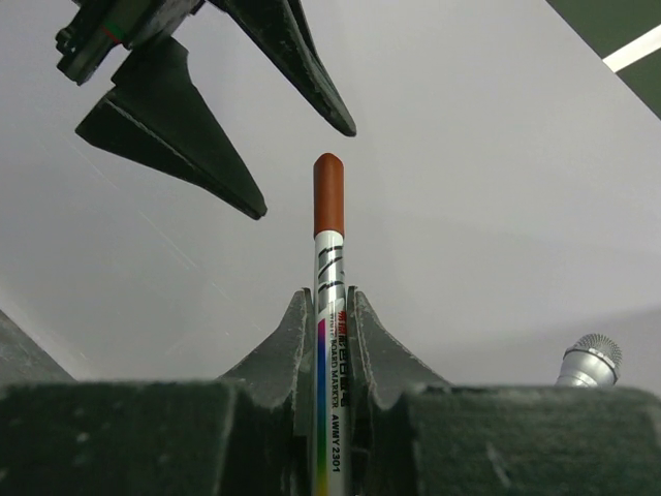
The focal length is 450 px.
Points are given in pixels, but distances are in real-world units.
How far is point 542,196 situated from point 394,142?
0.822 feet

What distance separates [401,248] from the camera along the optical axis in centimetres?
69.9

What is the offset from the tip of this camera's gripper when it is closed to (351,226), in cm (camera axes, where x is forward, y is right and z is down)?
(54.6, 3.2, -5.0)

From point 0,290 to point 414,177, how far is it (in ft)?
2.127

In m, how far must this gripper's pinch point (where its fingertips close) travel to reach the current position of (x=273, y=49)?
0.092

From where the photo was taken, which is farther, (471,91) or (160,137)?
(471,91)

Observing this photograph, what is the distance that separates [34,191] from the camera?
67.8 cm

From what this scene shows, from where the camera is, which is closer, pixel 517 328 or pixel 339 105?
pixel 339 105

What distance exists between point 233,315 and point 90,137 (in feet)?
1.786

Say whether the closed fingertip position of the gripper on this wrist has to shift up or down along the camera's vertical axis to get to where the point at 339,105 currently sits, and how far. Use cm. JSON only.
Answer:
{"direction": "up", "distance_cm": 7.3}

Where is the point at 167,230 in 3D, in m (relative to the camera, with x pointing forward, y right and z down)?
(0.690, -0.250, -0.026)

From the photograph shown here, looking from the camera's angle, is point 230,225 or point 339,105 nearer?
point 339,105

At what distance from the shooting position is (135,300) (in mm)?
688

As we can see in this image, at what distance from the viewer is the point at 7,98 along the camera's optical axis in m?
0.674

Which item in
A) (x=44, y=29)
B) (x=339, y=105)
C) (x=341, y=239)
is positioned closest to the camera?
(x=341, y=239)

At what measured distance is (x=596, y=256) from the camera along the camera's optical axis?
2.299 feet

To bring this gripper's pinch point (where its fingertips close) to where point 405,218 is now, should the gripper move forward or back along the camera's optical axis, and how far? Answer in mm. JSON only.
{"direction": "forward", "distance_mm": 548}

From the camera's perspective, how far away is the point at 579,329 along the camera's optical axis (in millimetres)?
705

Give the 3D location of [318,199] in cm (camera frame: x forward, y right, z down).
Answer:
(16.7, -0.4, -1.8)

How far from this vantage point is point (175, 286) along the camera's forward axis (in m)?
0.691

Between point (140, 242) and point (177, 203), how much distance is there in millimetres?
82

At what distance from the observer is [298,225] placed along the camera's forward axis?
27.54 inches

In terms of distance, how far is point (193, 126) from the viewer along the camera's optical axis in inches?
7.87

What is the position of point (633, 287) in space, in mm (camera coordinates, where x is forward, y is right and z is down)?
(703, 488, 64)

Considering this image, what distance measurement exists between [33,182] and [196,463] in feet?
2.595

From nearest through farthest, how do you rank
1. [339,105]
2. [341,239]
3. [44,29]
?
[341,239] → [339,105] → [44,29]

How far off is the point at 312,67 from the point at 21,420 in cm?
15.7
